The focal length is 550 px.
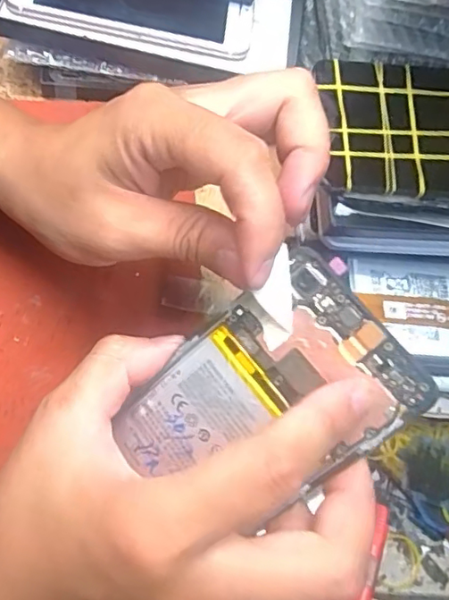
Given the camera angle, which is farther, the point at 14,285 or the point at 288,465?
the point at 14,285

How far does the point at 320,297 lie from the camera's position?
8.36 inches

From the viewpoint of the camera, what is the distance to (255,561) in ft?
0.605

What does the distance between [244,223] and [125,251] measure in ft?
0.175

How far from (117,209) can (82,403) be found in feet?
0.250

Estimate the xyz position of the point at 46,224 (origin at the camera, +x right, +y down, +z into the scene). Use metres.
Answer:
(-0.076, -0.032, 0.220)

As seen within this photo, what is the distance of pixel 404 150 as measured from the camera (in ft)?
1.001

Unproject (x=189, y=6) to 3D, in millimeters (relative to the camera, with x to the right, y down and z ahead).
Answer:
(-26, -195, 357)

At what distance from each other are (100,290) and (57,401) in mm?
118

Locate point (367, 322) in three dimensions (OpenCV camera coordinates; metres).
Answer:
(0.048, 0.007, 0.208)

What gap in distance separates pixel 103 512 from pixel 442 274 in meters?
0.248

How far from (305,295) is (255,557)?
0.091 metres

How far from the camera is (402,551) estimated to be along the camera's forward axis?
1.086 ft

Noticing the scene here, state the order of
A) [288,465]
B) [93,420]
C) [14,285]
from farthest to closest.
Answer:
[14,285], [93,420], [288,465]

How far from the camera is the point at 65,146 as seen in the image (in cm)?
20.9

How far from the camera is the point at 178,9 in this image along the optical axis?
0.360 metres

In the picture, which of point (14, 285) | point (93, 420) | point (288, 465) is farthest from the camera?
point (14, 285)

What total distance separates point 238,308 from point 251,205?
5.1 centimetres

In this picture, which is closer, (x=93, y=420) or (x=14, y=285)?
(x=93, y=420)

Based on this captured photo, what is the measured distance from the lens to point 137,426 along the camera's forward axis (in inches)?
9.20

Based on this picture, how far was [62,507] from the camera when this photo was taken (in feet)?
0.608

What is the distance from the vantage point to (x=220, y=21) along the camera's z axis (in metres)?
0.366
